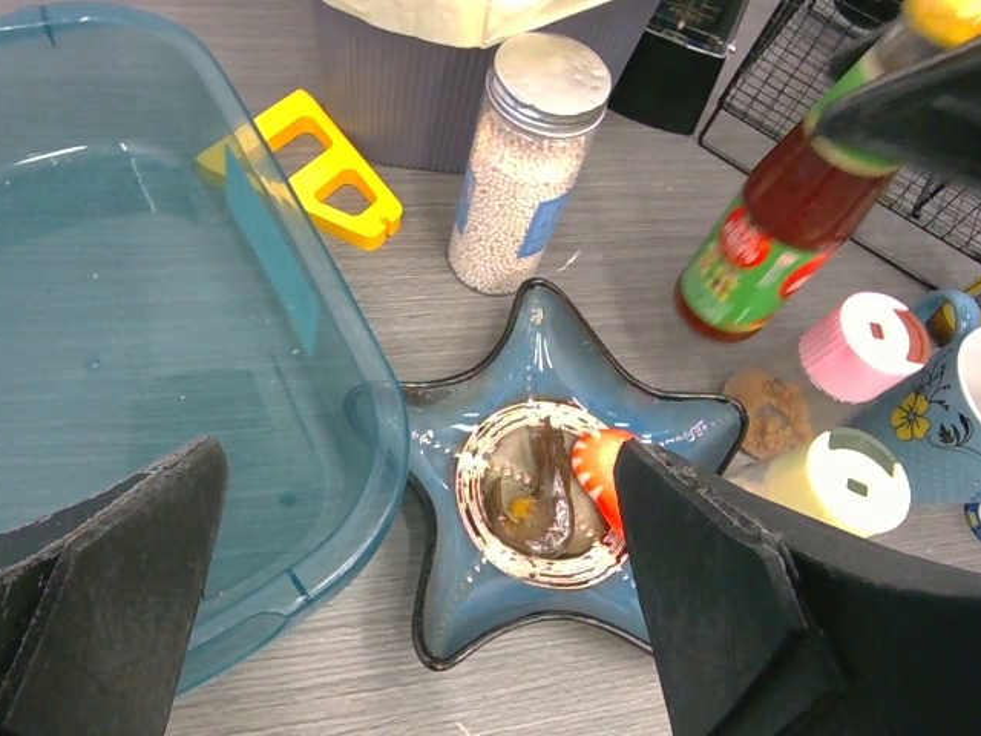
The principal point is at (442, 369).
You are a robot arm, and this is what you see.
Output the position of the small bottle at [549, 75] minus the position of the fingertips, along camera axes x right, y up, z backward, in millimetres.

[52, 154, -156]

